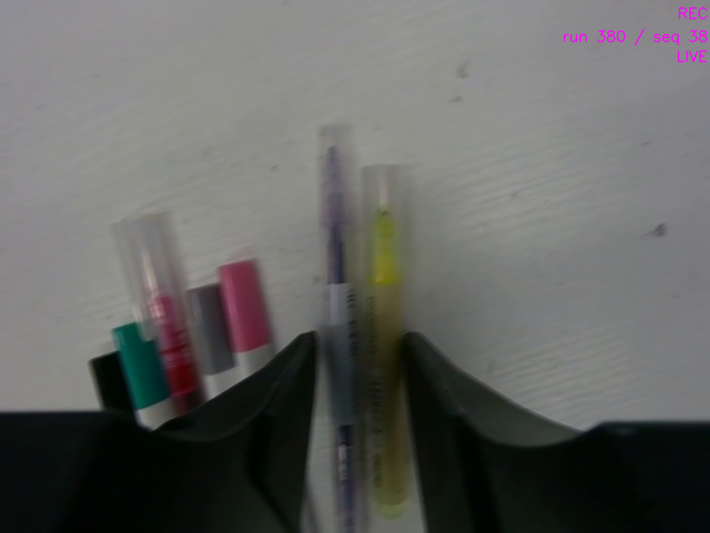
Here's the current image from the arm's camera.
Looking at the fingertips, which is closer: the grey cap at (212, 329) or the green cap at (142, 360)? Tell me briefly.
The nearer one: the grey cap.
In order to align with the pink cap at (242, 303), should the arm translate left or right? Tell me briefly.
For the pink cap at (242, 303), it's left.
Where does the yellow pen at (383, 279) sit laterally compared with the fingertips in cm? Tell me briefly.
Probably 0.8 centimetres to the right.
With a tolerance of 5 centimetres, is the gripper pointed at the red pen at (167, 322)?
nope
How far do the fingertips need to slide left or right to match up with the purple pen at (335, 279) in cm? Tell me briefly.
Something like 0.8 centimetres to the left.
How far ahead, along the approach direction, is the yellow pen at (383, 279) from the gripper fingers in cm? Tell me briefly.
I'd say 1.0 centimetres.
